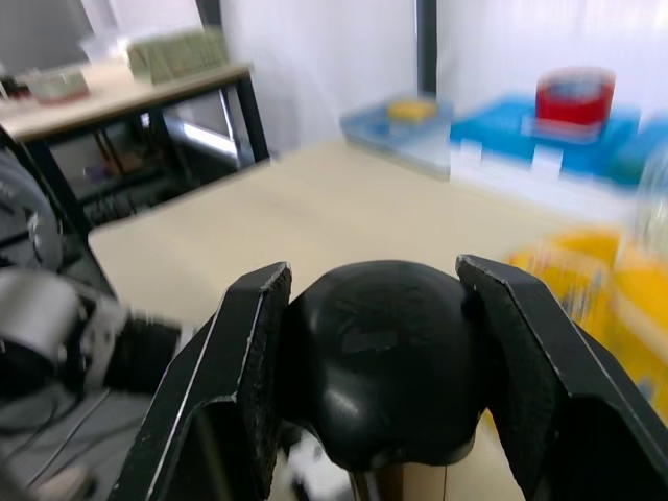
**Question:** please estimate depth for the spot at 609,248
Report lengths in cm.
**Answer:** approximately 27.6 cm

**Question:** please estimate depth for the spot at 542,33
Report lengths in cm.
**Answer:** approximately 79.5 cm

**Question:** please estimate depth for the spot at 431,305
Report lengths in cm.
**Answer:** approximately 7.8 cm

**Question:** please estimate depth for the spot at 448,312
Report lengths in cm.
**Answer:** approximately 7.7 cm

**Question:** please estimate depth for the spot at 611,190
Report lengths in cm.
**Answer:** approximately 48.8 cm

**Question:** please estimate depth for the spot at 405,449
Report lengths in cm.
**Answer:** approximately 6.5 cm

